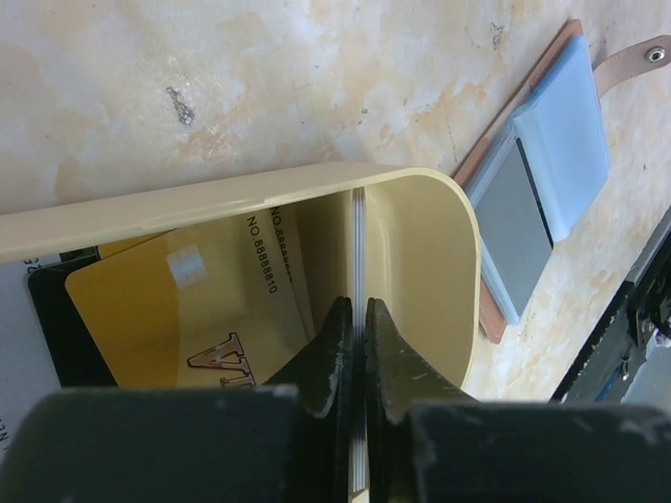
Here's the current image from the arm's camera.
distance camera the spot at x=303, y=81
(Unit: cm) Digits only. 14.8
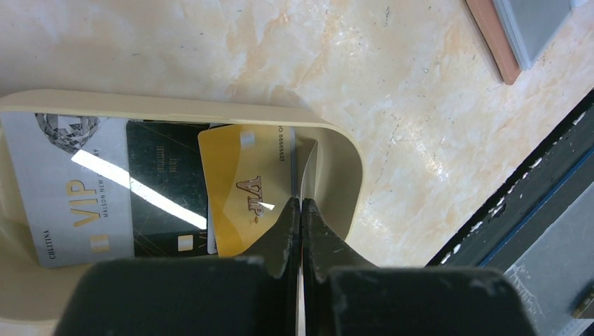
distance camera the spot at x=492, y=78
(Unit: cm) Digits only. 24.5
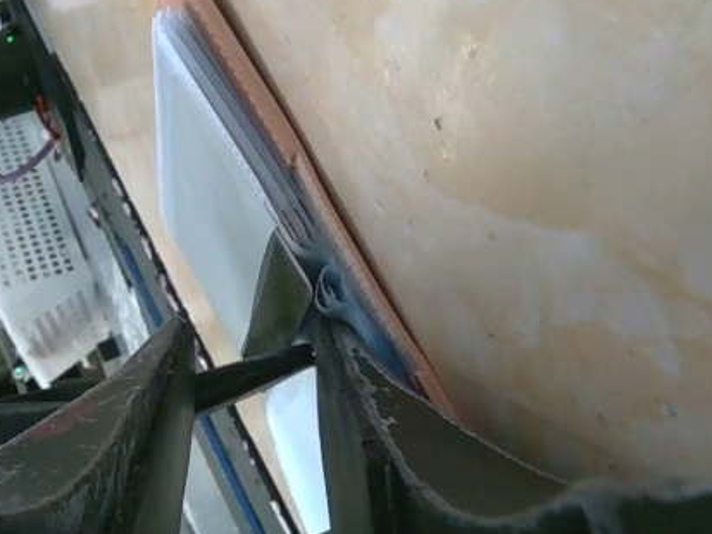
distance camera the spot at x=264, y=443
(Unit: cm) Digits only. 29.4
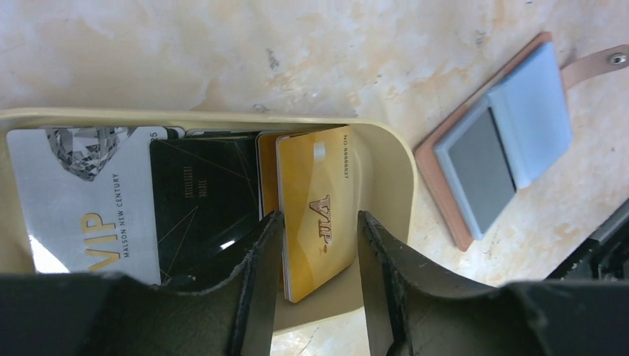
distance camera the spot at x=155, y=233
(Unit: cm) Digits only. 13.4
